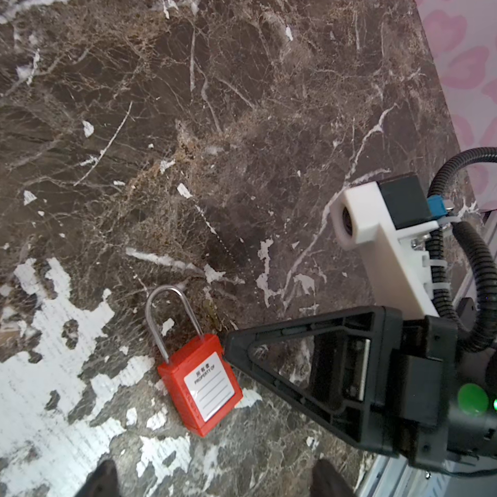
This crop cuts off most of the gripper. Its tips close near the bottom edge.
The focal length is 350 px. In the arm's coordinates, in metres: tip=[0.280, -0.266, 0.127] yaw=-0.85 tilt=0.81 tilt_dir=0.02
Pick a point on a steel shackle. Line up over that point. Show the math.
Steel shackle: pixel (165, 288)
Where the gripper would land: (87, 403)
Offset right in the image ≈ 0.039 m
Offset up in the image ≈ 0.060 m
Image right, in the arm's axes = (cos(yaw), sin(yaw)) = (cos(-0.85), sin(-0.85)) = (0.660, -0.751)
Image up, in the arm's axes = (-sin(yaw), cos(yaw)) = (0.751, 0.660)
Move = offset right × image right + offset up × image up = 0.039 × (0.660, -0.751) + 0.060 × (0.751, 0.660) = (0.071, 0.010) m
Goal = tip + move = (0.280, -0.266) + (0.071, 0.010) = (0.351, -0.256) m
Distance to move = √(0.071² + 0.010²) = 0.072 m
Lined up already (within 0.02 m)? 0.072 ≥ 0.02, so no
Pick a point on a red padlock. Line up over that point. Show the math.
Red padlock: pixel (200, 380)
Where the gripper would land: (87, 403)
Offset right in the image ≈ 0.060 m
Offset up in the image ≈ 0.008 m
Image right, in the arm's axes = (cos(yaw), sin(yaw)) = (cos(-0.85), sin(-0.85)) = (0.660, -0.751)
Image up, in the arm's axes = (-sin(yaw), cos(yaw)) = (0.751, 0.660)
Move = offset right × image right + offset up × image up = 0.060 × (0.660, -0.751) + 0.008 × (0.751, 0.660) = (0.046, -0.040) m
Goal = tip + move = (0.280, -0.266) + (0.046, -0.040) = (0.326, -0.306) m
Distance to move = √(0.046² + (-0.040)²) = 0.061 m
Lined up already (within 0.02 m)? 0.061 ≥ 0.02, so no
